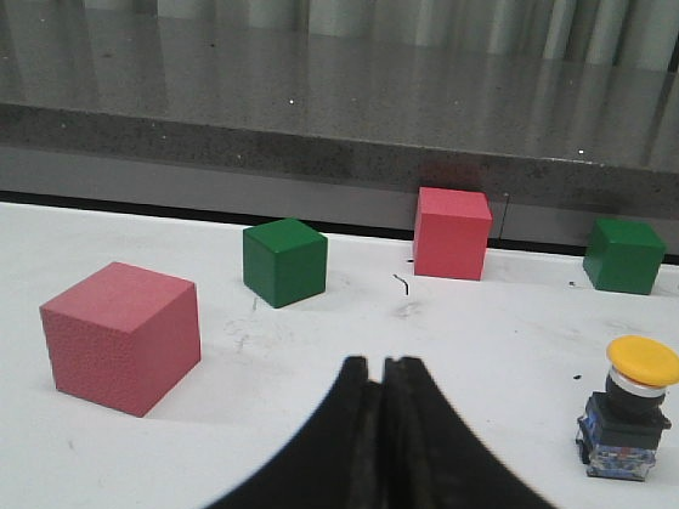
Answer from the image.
1. Check whether the green cube at (284, 254) measures more than 3 cm from side to side. Return a boolean.
True
2. Next, the distance between the green cube at (284, 254) and the pink-red cube at (123, 331). (in centimeters) Leave out the unit.
14.4
3. Looking at the picture, what's the actual width of the pink-red cube at (123, 331)? (in centimeters) Leave out the unit.
9.3
